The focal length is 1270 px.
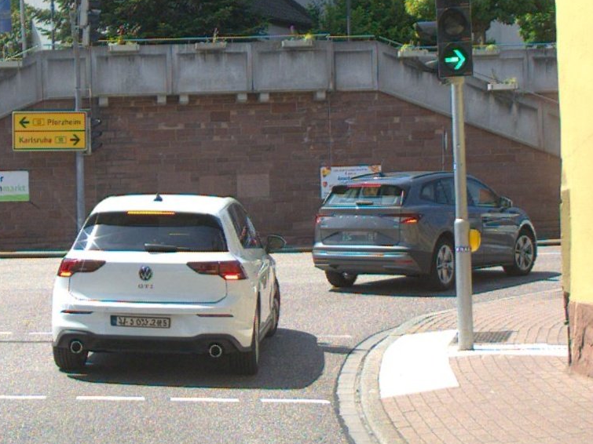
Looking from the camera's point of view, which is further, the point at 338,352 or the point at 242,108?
the point at 242,108

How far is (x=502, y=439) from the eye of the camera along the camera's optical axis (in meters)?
7.72

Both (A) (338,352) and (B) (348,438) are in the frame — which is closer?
(B) (348,438)

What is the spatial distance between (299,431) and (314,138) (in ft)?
90.3

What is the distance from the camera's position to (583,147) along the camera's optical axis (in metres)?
9.67

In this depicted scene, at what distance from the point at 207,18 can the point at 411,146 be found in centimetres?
796

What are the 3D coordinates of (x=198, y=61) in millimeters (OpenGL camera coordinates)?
(-2663, 4170, -34401)

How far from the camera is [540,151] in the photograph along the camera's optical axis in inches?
1434

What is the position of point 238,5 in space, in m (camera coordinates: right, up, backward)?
(-1.83, 6.56, -40.23)

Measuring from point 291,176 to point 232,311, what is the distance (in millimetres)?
25527

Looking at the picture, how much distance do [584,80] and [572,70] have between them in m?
0.23

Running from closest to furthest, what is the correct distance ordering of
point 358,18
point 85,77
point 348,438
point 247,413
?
point 348,438 < point 247,413 < point 85,77 < point 358,18

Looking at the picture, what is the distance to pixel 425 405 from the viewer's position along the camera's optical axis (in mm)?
9041

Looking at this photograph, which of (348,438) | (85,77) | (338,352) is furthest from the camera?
(85,77)

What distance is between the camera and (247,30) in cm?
3993

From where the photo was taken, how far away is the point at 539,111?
36342 mm

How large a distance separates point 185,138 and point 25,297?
18.0 m

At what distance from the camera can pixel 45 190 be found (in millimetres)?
34065

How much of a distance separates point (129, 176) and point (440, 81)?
896cm

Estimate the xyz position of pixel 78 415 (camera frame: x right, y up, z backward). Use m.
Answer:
(-1.49, -1.26, -8.61)

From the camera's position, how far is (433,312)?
51.0ft

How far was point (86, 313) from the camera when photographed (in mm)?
10050
